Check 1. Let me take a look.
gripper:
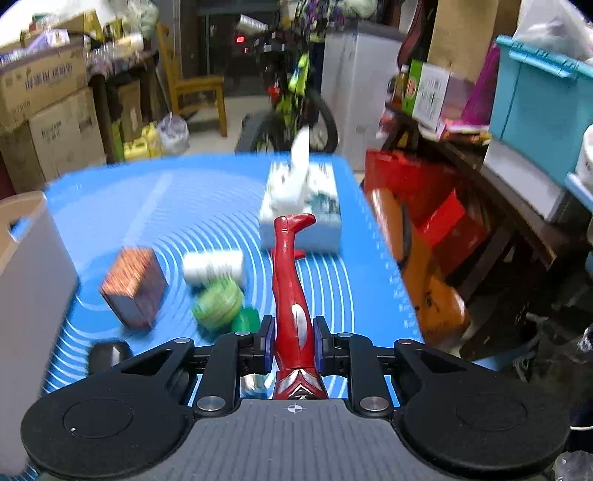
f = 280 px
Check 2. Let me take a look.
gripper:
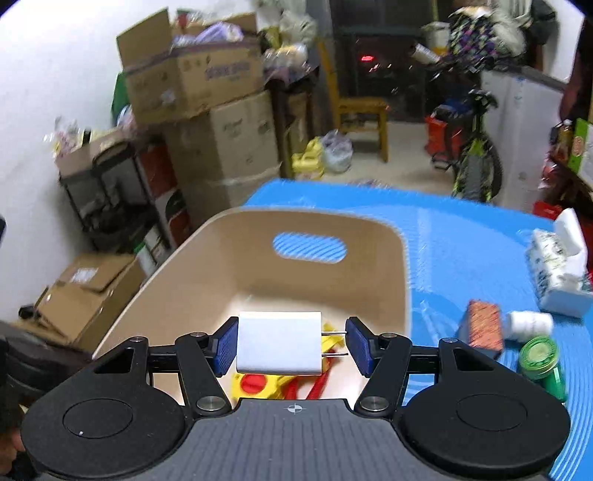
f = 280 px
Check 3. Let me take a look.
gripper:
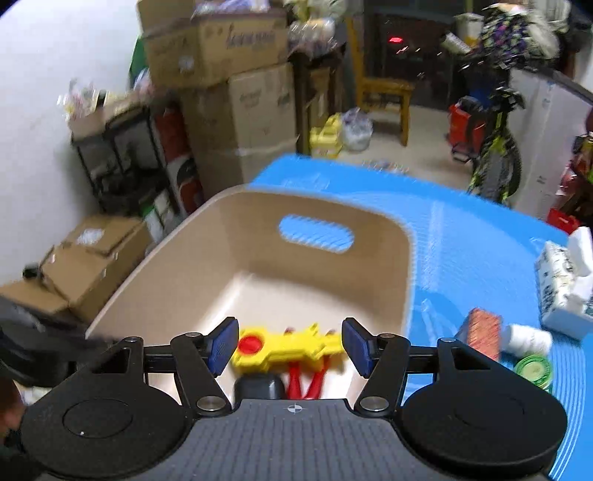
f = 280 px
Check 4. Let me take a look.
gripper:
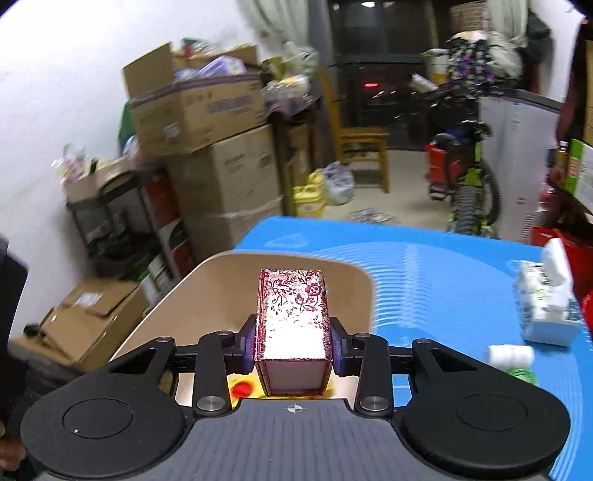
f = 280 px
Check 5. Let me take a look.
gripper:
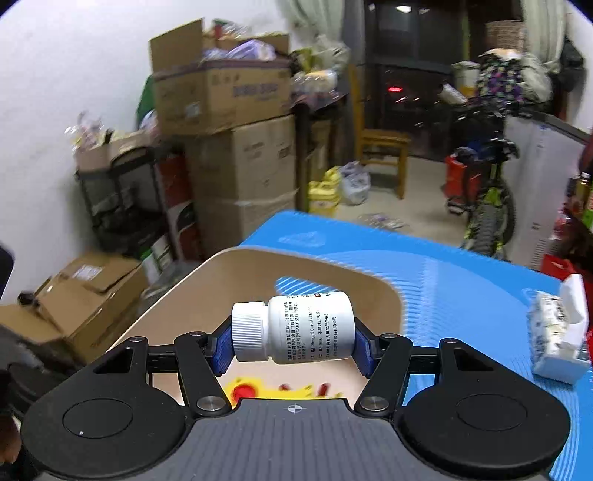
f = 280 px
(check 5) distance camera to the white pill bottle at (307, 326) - 116 millimetres
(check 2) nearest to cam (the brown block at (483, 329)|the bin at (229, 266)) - the brown block
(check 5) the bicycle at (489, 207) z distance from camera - 606 millimetres
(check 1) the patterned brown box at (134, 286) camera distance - 210 millimetres
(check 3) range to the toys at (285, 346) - 245 millimetres
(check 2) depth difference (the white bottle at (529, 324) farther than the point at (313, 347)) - 104 millimetres
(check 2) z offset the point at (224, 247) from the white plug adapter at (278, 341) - 185 millimetres
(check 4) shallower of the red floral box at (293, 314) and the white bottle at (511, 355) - the red floral box
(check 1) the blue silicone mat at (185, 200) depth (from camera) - 397 millimetres
